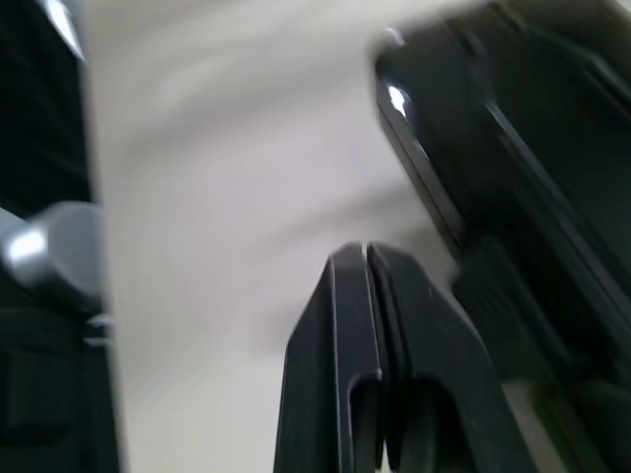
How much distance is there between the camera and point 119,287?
0.157 m

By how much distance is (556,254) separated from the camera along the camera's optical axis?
82 mm

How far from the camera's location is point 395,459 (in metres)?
0.065

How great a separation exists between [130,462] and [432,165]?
4.96 inches

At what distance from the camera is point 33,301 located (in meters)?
0.303

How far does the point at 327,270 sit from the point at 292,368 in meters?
0.023

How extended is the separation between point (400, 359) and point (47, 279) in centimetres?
33.2

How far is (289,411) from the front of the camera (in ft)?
0.187

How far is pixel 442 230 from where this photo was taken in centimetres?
11.2

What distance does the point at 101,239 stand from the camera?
16.8 centimetres

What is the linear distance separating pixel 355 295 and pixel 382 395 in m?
0.018

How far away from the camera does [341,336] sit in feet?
0.208

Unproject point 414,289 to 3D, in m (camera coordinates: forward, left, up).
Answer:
(0.071, -0.017, -0.009)

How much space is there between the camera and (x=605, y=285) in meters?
0.076

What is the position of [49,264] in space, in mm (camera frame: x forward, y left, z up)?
(309, 206, -22)

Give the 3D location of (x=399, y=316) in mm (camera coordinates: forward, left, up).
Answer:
(65, -13, -13)
